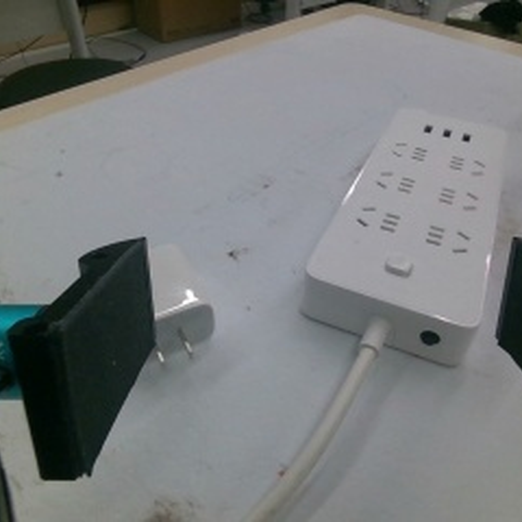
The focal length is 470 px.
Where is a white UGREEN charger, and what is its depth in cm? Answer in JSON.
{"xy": [183, 312], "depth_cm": 21.4}
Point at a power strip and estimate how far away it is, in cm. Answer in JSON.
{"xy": [399, 266], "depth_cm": 23.4}
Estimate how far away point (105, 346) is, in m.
0.081
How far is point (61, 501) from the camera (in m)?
0.178
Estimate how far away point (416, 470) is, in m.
0.192
